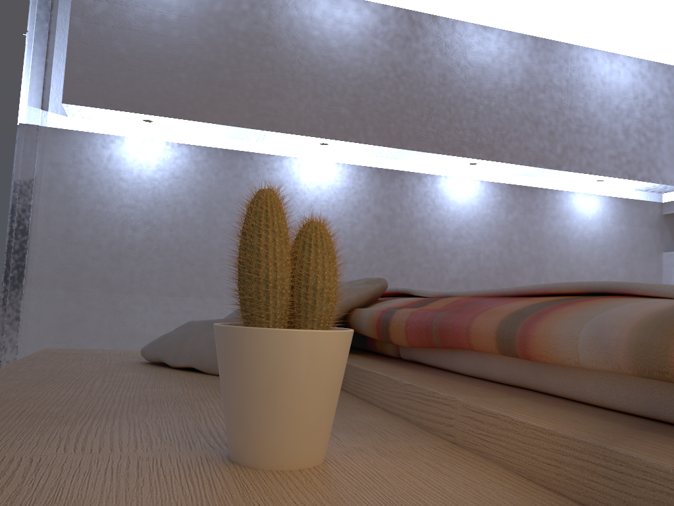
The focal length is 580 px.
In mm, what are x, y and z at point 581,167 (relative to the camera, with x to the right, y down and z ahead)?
(1539, -537, 3675)

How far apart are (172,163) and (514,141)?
6.60ft

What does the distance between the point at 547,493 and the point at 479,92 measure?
327 cm

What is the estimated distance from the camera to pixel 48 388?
0.96 meters

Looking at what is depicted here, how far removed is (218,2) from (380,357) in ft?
8.16

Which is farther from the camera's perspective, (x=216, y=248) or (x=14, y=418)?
(x=216, y=248)

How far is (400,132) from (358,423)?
8.91ft

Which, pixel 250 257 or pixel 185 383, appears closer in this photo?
pixel 250 257

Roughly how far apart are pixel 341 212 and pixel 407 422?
2.65m

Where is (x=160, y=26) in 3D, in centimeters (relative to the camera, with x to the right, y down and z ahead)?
(-89, -115, 297)

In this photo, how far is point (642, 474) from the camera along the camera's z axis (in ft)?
1.40

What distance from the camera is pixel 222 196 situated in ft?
10.5

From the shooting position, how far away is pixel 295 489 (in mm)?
489

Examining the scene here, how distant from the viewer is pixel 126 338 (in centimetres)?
301

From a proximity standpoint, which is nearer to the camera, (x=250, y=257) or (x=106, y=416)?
(x=250, y=257)

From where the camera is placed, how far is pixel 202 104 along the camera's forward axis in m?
3.00

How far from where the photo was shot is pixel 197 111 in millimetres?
2986

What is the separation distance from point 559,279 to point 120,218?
8.93 ft

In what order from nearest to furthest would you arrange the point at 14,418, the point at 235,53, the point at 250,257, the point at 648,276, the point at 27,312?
the point at 250,257 < the point at 14,418 < the point at 27,312 < the point at 235,53 < the point at 648,276

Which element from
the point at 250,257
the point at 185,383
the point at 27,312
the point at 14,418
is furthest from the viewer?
the point at 27,312

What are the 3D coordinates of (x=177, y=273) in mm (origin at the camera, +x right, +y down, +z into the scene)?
(-851, 111, 3111)

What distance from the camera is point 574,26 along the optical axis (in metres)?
3.74

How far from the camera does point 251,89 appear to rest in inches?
121
